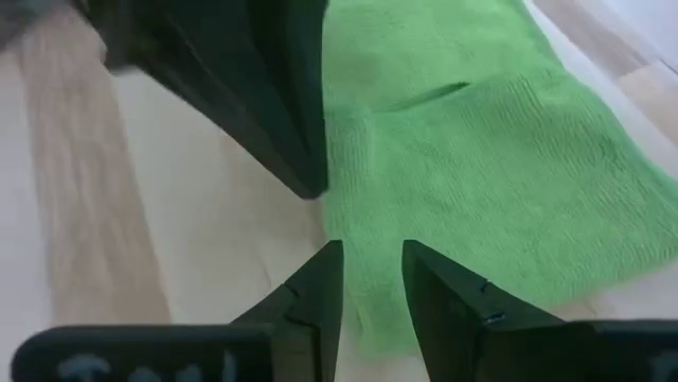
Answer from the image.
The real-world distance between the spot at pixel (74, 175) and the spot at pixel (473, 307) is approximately 19 cm.
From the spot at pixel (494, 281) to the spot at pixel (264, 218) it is 10 cm.
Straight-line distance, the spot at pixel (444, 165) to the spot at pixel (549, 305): 7 cm.
